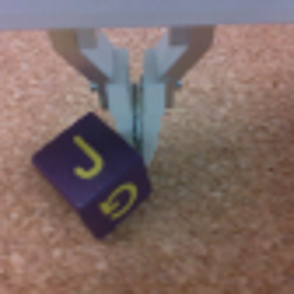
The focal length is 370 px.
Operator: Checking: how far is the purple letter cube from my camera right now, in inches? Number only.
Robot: 5.7
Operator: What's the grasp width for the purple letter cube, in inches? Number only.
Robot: 1.2
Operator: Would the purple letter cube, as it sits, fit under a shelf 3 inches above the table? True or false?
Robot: true
